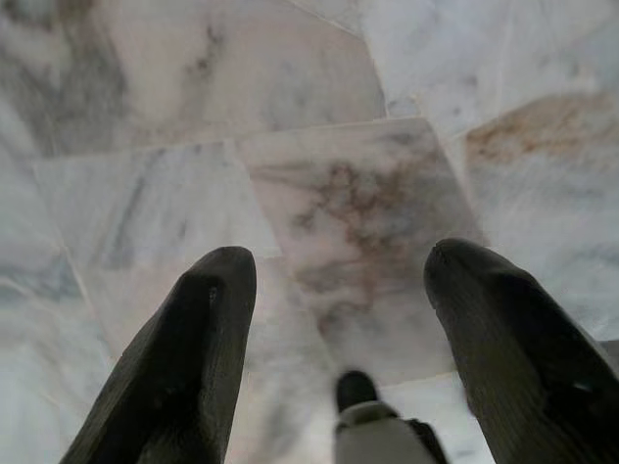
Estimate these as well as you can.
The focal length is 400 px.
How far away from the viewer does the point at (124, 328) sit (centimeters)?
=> About 63.5 centimeters.
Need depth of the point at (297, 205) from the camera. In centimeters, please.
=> About 65.8 centimeters.
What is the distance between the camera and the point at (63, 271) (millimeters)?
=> About 644 millimeters.
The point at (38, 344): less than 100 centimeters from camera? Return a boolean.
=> True
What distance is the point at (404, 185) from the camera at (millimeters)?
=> About 663 millimeters.
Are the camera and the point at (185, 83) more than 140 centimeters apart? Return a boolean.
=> False
